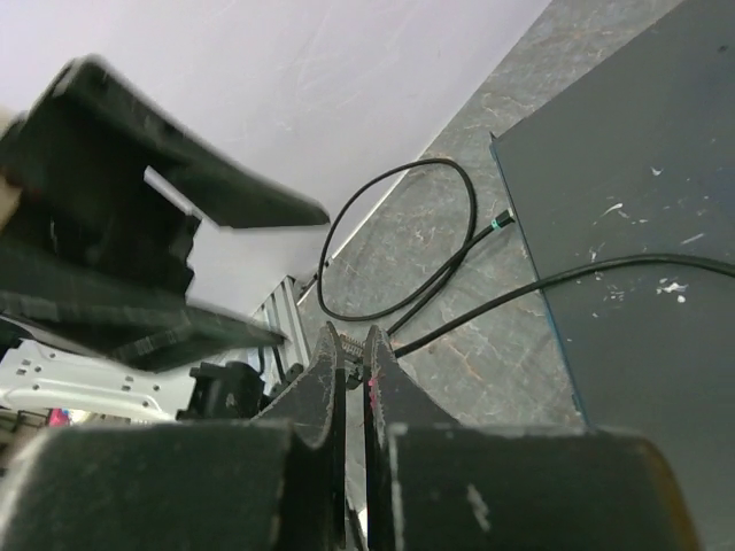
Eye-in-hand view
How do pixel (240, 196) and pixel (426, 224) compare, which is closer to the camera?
Going with pixel (240, 196).
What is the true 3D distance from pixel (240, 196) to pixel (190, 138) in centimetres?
Close to 3.5 cm.
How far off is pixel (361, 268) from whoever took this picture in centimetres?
63.9 cm or so.
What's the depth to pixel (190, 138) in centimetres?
Approximately 20.4 cm.
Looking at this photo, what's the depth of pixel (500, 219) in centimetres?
The depth is 45.1 cm.
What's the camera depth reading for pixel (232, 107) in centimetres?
63.1 cm from the camera.
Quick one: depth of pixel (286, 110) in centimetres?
65.3 cm, roughly.
